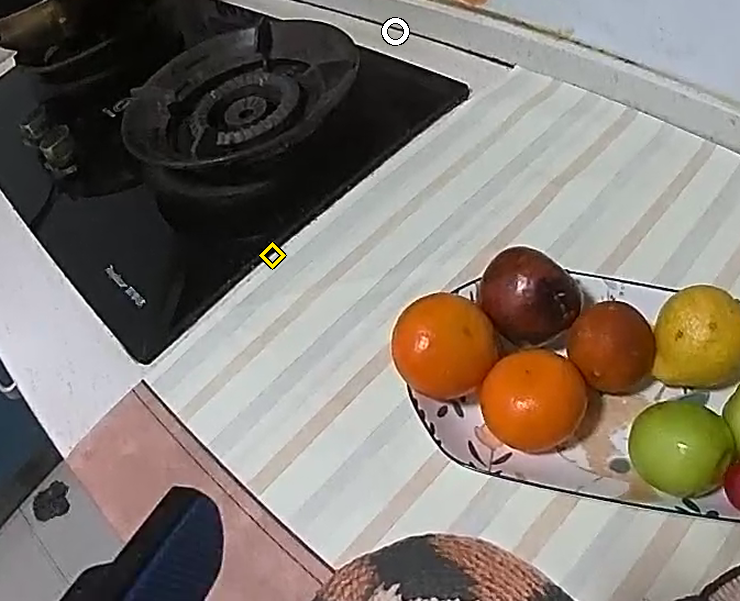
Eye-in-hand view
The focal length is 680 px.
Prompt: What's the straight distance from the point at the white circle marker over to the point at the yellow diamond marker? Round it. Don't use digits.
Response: Thirty-five centimetres

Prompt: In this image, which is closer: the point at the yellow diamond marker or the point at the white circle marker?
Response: The point at the yellow diamond marker

